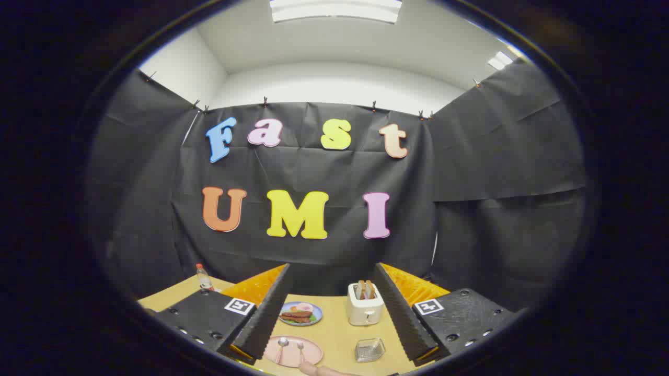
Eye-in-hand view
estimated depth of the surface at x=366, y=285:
58.1 centimeters
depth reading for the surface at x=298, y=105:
103.6 centimeters
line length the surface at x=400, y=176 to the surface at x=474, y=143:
53.5 centimeters
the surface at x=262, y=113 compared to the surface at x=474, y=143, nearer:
the surface at x=474, y=143
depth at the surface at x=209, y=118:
91.8 centimeters
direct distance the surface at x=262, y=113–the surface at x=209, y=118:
50.8 centimeters
